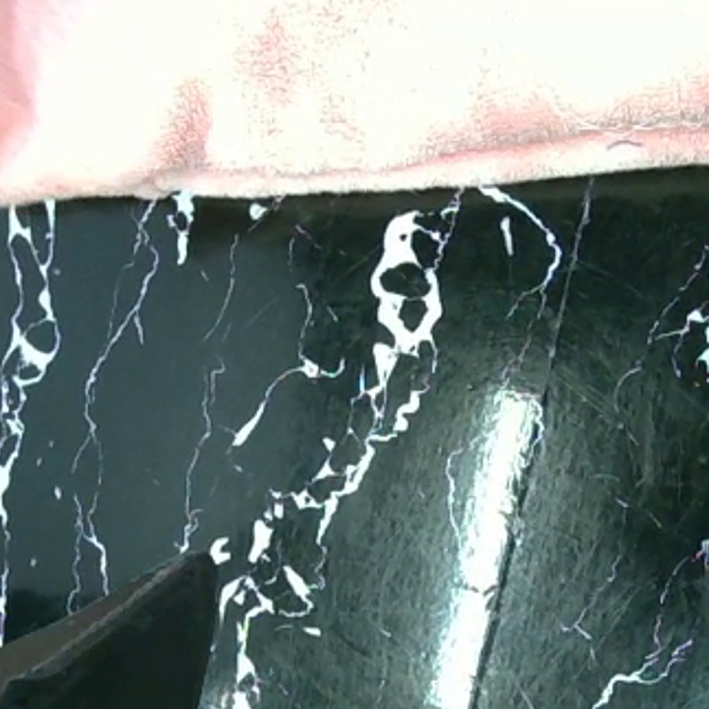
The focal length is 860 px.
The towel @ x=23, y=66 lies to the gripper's left.
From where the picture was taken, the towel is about 28.2 centimeters away.
